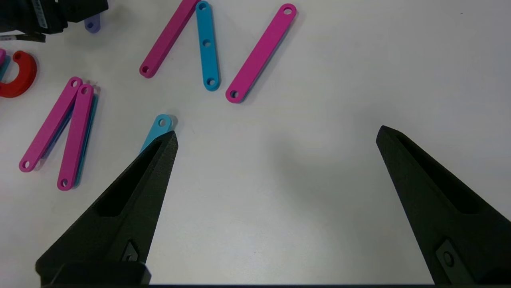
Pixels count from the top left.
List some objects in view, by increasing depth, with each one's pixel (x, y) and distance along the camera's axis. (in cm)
magenta plastic strip: [270, 40], 28.5 cm
blue plastic strip: [162, 124], 29.4 cm
blue plastic strip: [211, 75], 29.5 cm
magenta plastic strip: [75, 142], 30.2 cm
magenta plastic strip: [43, 139], 31.1 cm
magenta plastic strip: [169, 35], 31.4 cm
blue plastic strip: [92, 24], 34.0 cm
red curved plastic piece: [27, 64], 34.4 cm

